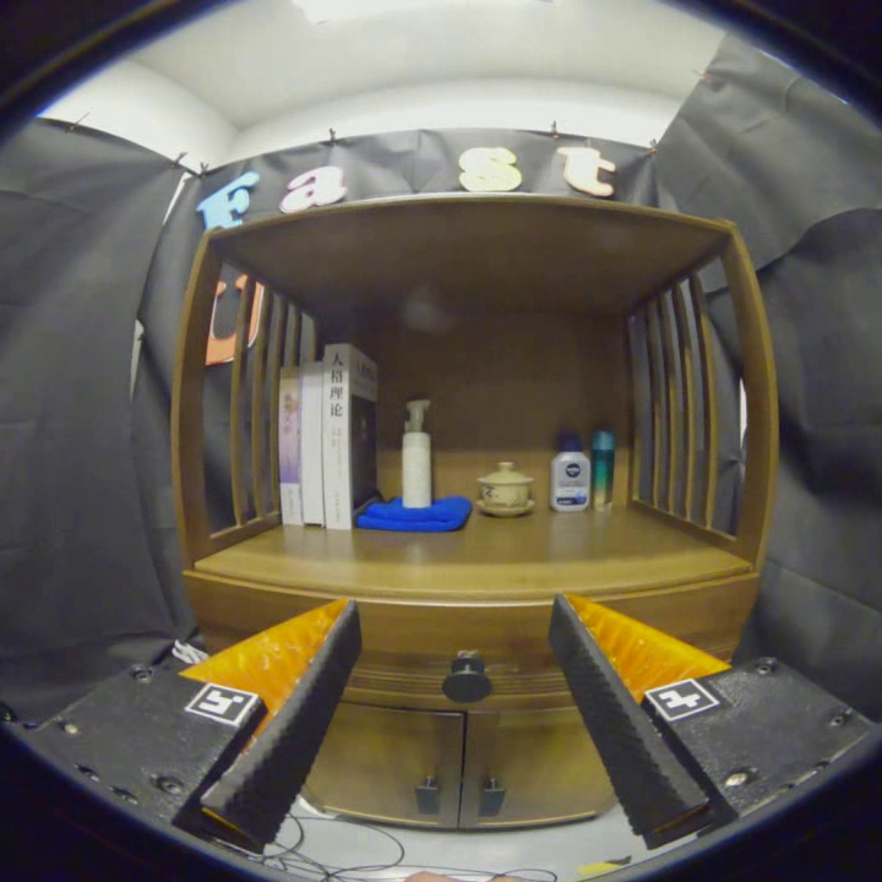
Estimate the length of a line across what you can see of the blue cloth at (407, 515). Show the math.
Actual size ≈ 14.8 cm
Edges: (358, 518), (470, 513)
Size in the image = sqrt((470 - 358)^2 + (518 - 513)^2) = 112 px
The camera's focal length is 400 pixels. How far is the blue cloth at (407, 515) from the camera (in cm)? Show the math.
Depth = focal length * actual size / size in the image = 400 * 14.8 / 112 = 52.9 cm
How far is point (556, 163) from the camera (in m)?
0.923
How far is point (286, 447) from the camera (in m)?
0.482
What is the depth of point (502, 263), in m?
0.424
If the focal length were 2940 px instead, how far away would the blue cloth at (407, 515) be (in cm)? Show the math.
Depth = focal length * actual size / size in the image = 2940 * 14.8 / 112 = 388.5 cm
